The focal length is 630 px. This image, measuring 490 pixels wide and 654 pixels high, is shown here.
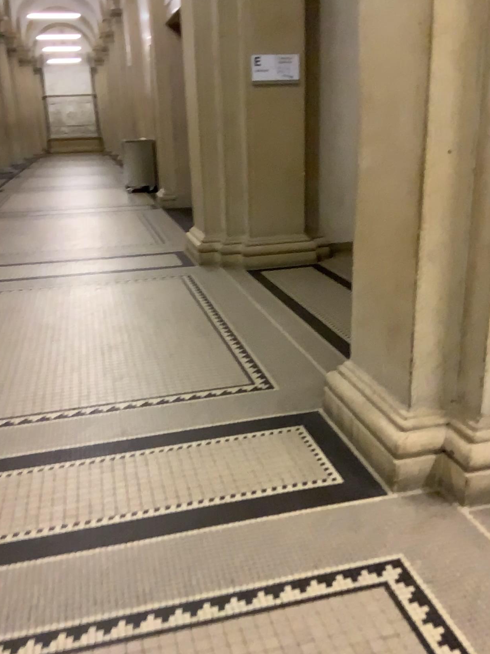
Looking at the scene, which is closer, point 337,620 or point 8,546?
point 337,620

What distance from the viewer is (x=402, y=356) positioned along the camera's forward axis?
7.66 feet

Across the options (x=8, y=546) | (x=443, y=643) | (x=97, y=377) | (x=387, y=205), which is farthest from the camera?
(x=97, y=377)

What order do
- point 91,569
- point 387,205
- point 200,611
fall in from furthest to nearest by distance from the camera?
1. point 387,205
2. point 91,569
3. point 200,611

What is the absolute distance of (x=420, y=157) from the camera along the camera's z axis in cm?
206

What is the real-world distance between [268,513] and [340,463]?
44 centimetres

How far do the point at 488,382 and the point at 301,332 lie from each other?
1.93m

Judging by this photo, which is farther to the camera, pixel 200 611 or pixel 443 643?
pixel 200 611

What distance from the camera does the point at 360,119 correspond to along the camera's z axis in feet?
7.30

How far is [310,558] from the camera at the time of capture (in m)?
1.96

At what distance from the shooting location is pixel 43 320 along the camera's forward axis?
4427 mm

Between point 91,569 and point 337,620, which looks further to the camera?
point 91,569

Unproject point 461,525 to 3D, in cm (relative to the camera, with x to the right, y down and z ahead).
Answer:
(72, 66, 208)

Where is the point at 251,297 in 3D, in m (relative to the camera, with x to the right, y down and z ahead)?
(0.05, -0.23, 4.77)

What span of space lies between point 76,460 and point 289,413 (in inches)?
38.9

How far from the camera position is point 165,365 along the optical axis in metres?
3.57

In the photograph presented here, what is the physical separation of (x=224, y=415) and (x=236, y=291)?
211cm

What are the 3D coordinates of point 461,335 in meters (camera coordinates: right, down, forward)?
(0.75, 0.03, 2.15)

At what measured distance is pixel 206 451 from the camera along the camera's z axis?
8.66 feet

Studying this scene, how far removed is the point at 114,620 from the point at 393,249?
59.6 inches

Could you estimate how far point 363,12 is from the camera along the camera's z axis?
6.90 feet

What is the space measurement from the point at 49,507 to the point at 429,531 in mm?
1330

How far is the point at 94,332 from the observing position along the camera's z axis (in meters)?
4.14
